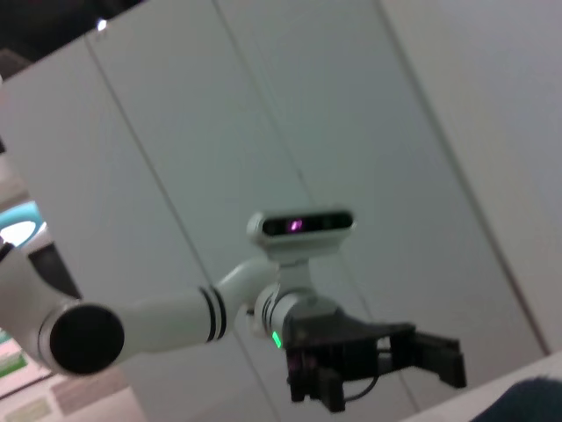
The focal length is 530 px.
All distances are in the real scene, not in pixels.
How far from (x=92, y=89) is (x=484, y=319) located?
1.183 m

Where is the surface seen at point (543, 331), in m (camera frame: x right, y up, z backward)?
(0.638, -0.295, -1.333)

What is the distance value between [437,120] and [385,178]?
188 mm

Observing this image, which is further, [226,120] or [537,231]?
[226,120]

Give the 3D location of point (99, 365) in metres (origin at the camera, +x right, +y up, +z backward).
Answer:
(-0.204, -0.165, -0.583)

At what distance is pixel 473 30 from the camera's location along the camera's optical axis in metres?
0.900

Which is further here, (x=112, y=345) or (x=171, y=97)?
(x=171, y=97)

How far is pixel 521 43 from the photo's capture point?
2.557 feet

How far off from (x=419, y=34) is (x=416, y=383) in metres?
0.863

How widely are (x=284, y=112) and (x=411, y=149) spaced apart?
1.118 feet

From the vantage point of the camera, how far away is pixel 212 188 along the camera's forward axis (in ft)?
4.617

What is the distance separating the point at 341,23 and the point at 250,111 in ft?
1.047

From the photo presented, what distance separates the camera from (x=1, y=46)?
393.7 centimetres

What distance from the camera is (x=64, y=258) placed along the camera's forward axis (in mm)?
1450

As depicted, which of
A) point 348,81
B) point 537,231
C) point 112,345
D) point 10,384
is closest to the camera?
point 112,345

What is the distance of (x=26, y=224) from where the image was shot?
490.6 centimetres

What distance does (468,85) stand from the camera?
1035 mm

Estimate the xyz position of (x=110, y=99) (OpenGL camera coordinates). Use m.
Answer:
(-0.468, 0.300, -1.418)

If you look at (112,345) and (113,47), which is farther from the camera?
(113,47)

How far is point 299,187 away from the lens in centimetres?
138.9

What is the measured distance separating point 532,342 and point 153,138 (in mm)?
1110

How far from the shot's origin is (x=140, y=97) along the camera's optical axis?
4.628 feet

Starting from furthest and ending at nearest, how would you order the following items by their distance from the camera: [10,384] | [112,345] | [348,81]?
[10,384] > [348,81] > [112,345]
